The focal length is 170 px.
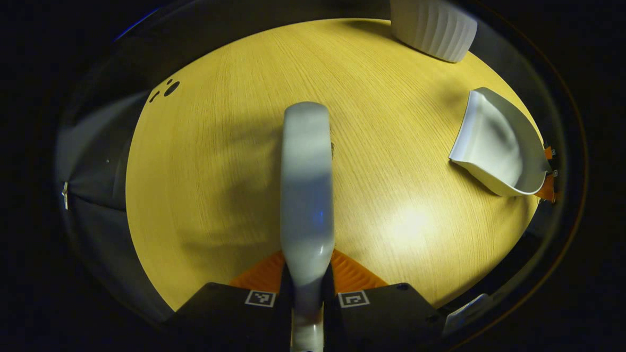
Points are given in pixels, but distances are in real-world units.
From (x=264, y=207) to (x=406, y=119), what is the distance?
0.190 m

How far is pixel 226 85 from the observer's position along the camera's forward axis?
0.205 metres

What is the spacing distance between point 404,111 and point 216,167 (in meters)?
0.234

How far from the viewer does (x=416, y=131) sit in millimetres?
161

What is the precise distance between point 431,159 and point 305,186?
5.69 inches

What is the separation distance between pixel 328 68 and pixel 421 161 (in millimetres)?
184

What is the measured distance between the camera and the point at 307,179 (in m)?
0.109

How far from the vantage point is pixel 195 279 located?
5.74 inches

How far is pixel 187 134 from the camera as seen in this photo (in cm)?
19.0

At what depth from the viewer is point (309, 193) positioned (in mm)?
107

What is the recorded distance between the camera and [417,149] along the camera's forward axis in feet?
0.514

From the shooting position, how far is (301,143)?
0.386 ft

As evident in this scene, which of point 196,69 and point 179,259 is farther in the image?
point 196,69

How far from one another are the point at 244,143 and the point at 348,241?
159 mm

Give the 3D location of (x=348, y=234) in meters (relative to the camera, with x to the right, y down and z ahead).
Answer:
(0.034, 0.062, 0.147)

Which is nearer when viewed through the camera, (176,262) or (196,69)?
(176,262)

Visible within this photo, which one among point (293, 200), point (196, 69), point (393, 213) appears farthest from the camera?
point (196, 69)

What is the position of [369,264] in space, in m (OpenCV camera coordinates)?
(0.055, 0.097, 0.138)

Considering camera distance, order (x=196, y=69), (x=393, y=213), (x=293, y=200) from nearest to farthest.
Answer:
(x=293, y=200)
(x=393, y=213)
(x=196, y=69)

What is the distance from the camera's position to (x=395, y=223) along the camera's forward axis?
0.144 meters

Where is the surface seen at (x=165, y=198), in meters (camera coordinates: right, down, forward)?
(-0.211, 0.039, 0.173)

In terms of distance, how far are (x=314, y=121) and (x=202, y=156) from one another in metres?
0.152

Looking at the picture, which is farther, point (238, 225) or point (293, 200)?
point (238, 225)
